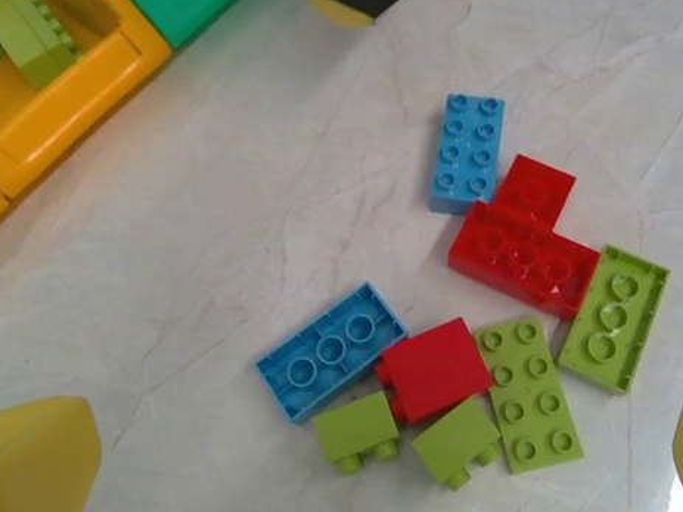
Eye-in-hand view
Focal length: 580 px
Does the red lego near column 434, row 369 measure less than 20 mm from side to side? Answer: no
I need the length of the blue brick near column 335, row 350. Answer: 64 mm
I'm about to grab the blue brick near column 335, row 350. How wide is it? Answer: 33 mm
Camera distance of the green brick near column 611, row 328? Answer: 263 mm
depth from camera for the red lego near column 434, row 369 Answer: 242 mm
